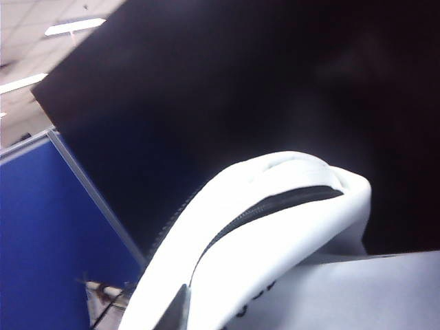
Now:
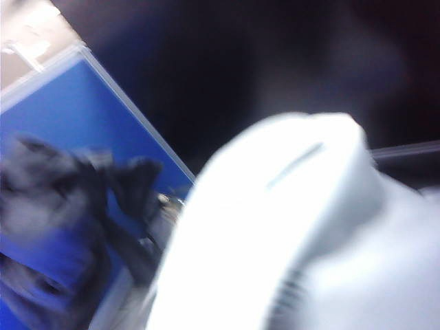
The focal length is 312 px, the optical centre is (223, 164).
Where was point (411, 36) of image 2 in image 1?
[370, 164]
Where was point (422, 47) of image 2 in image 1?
[379, 174]
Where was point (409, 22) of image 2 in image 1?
[369, 153]
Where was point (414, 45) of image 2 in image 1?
[373, 171]
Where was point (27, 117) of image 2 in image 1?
out of view
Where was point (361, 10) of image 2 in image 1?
[330, 140]
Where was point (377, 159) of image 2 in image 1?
hidden
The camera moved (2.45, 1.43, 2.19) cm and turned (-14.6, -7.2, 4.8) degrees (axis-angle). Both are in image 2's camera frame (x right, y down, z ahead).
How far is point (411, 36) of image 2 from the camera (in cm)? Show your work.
Same point in image 1: (370, 164)
Lens distortion: small
Without the rotation = (370, 164) rotated by (14.6, 7.2, -4.8) degrees = (425, 64)
Parallax in y = 64 - 36 = 28 px
Pixels from centre = 64 - 164 = -100 px
Depth = (focal length × move down - pixels from centre × move ahead) / parallax = (312 × 1.43 - (-100) × 2.19) / 28 = (446.16 - (-219)) / 28 = 665.16 / 28 = 23.8 cm
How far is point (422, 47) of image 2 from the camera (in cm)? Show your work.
Same point in image 1: (379, 174)
Lens distortion: small
Without the rotation = (379, 174) rotated by (14.6, 7.2, -4.8) degrees = (435, 74)
Parallax in y = 74 - 47 = 27 px
Pixels from centre = 74 - 164 = -90 px
Depth = (focal length × move down - pixels from centre × move ahead) / parallax = (312 × 1.43 - (-90) × 2.19) / 27 = (446.16 - (-197.1)) / 27 = 643.26 / 27 = 23.8 cm
